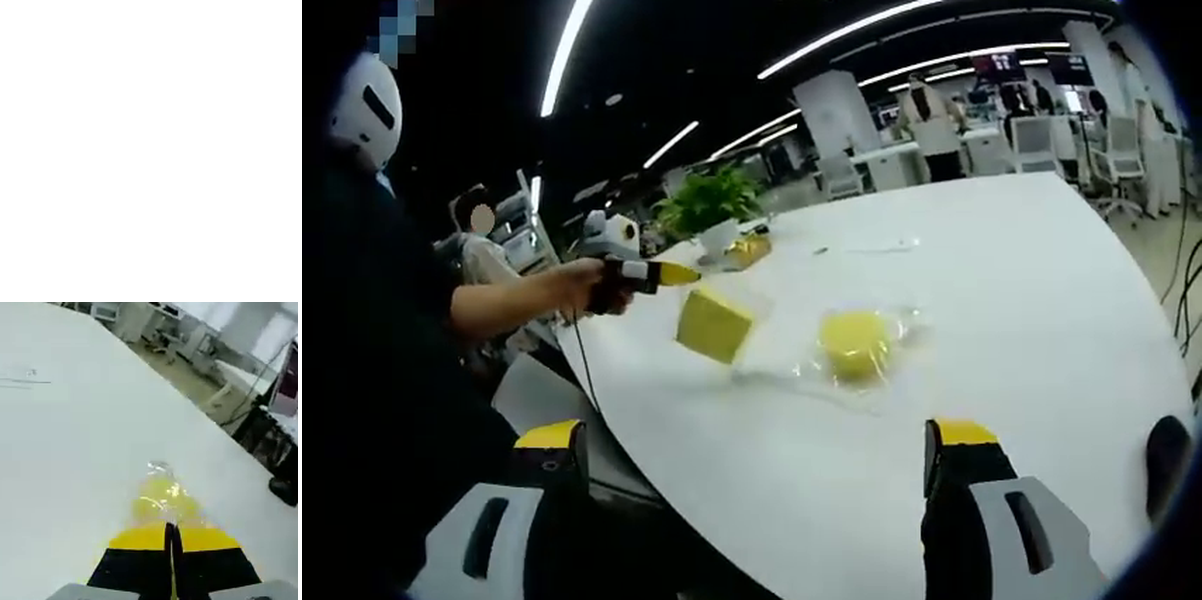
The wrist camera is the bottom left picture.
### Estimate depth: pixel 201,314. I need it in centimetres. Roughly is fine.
451 cm.

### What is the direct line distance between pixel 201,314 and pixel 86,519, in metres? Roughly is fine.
5.18 m.

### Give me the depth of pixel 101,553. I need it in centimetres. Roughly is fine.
26 cm.

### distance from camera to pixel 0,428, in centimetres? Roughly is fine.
30 cm.

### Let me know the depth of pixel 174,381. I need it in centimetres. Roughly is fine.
364 cm.

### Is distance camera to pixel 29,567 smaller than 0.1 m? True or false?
False.

